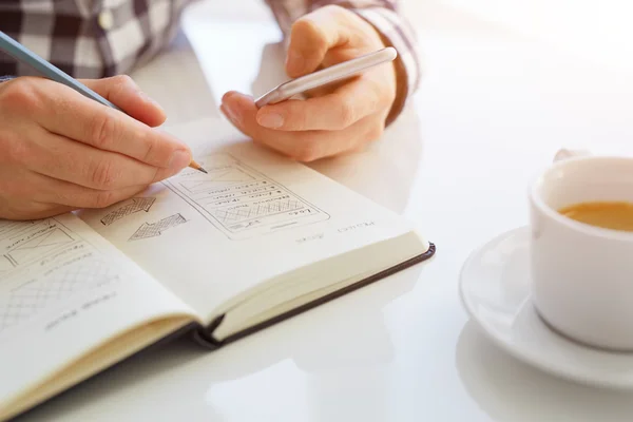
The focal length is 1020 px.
Work out how far the mobile phone seen at (326, 76) is from the camera's viewpoint.
=> About 78.7 centimeters.
